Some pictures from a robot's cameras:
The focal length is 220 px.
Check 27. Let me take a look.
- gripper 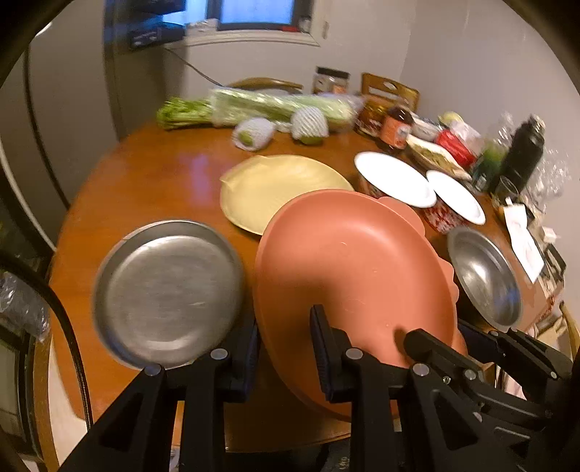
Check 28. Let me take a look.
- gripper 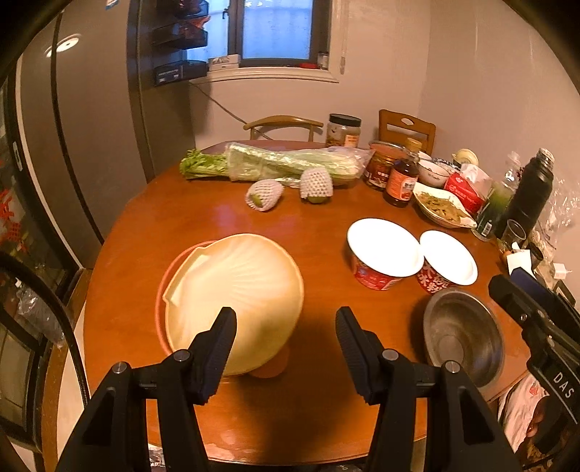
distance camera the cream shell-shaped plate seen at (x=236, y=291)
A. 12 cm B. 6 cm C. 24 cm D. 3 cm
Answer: C
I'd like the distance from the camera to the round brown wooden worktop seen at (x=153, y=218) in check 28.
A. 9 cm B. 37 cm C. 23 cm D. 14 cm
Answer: B
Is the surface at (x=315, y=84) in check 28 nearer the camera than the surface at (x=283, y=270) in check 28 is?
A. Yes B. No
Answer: B
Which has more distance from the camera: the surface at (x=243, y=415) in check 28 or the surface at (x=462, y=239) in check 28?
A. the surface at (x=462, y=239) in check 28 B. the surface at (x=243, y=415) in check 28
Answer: A
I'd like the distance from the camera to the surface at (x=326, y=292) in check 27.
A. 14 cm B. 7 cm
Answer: A
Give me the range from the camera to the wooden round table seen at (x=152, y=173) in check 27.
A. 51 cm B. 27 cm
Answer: B
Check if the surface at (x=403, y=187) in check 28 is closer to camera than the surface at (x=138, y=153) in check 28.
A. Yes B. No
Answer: A
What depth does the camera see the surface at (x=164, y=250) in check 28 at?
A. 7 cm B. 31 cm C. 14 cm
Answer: B
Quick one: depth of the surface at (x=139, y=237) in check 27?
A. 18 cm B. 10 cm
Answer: A
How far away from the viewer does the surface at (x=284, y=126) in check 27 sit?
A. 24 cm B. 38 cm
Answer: B
